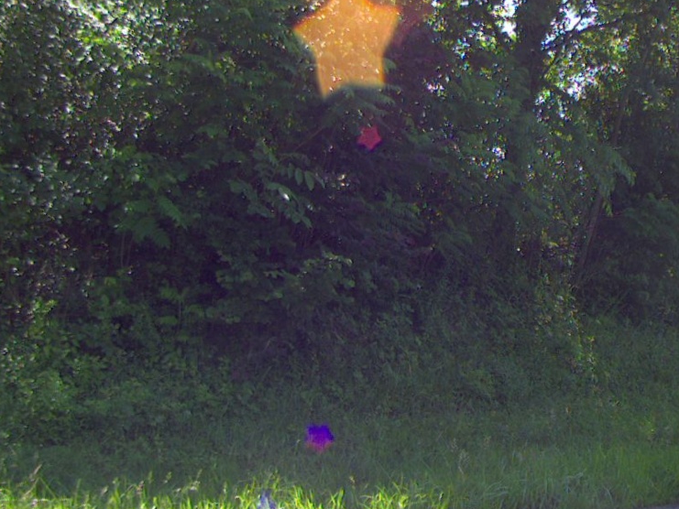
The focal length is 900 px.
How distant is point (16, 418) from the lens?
7.24m

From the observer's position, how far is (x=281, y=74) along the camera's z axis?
8.21 metres

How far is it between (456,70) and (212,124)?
2965 millimetres

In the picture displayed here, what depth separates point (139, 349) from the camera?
861cm

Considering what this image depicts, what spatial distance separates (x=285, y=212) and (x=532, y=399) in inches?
135

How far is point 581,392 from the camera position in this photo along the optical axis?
35.2 feet

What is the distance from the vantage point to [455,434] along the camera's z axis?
8.69 meters

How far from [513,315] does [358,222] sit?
3.66 metres

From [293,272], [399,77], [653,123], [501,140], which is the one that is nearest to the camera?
[293,272]

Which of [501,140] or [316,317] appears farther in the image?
[501,140]

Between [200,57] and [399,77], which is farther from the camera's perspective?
[399,77]

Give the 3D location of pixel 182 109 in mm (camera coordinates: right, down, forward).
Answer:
(-1527, -1360, 8877)

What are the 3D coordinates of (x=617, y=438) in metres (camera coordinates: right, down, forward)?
(2.37, 1.50, 7.64)

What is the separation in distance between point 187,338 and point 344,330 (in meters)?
2.01

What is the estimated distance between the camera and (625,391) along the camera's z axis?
11.1m

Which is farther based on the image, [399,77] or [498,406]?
[498,406]

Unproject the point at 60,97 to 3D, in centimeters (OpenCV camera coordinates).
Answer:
(-249, -134, 809)

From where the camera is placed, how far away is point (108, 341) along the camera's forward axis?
27.7 ft

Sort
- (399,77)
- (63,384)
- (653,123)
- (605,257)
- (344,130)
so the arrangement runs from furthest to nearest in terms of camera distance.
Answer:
(605,257) > (653,123) > (344,130) > (399,77) > (63,384)

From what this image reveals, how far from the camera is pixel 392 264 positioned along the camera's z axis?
1088 cm

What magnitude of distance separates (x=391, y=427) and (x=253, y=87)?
3291 mm

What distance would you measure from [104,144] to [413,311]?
174 inches

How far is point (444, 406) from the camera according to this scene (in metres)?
9.33
